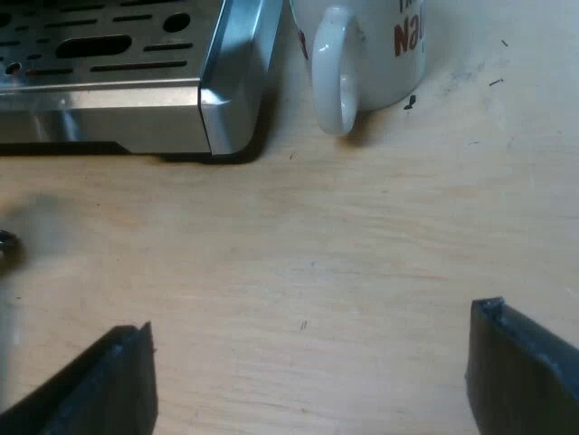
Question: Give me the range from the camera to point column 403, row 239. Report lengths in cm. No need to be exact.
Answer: Roughly 32cm from the viewpoint.

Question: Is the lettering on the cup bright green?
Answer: No, the lettering on the cup is a dark reddish-brown.

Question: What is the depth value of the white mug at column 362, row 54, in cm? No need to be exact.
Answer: Somewhere near 33cm.

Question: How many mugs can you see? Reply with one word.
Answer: One

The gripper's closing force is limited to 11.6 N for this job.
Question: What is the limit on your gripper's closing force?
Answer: My gripper's closing force is limited to 11.6 N.

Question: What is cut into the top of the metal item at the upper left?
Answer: Slots and oval holes

